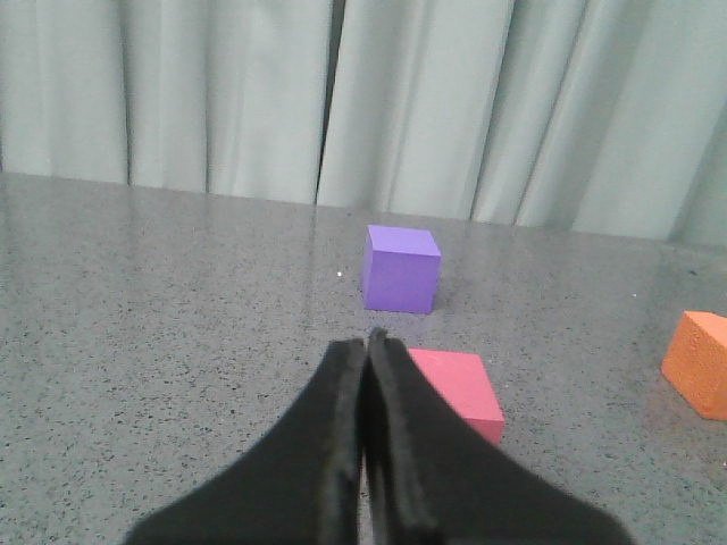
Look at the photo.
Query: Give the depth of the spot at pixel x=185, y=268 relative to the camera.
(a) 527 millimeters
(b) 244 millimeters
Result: a
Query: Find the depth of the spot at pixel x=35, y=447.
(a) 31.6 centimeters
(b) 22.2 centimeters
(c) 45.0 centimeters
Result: a
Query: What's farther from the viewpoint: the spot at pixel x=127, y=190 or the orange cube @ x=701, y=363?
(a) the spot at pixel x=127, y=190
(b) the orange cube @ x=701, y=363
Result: a
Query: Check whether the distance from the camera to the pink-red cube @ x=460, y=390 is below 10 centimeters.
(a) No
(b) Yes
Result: a
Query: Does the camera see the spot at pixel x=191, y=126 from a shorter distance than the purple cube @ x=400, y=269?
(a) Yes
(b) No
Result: b
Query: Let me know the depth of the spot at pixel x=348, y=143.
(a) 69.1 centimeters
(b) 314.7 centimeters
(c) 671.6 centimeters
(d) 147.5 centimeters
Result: a
